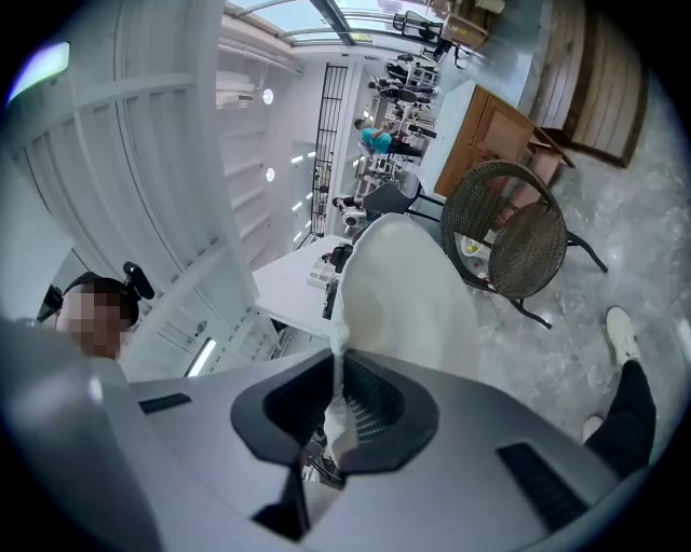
The depth of the point at [228, 215] is 1.70 m.
Of the two, the point at [249, 284] and the point at [489, 315], the one nearest the camera is the point at [489, 315].
Between the point at [278, 295] and the point at [283, 146], the object deeper in the scene is the point at [283, 146].
From the lens, the point at [271, 159] is about 5.21 m away.
In camera coordinates, the point at [246, 349] has a depth of 3.52 m.
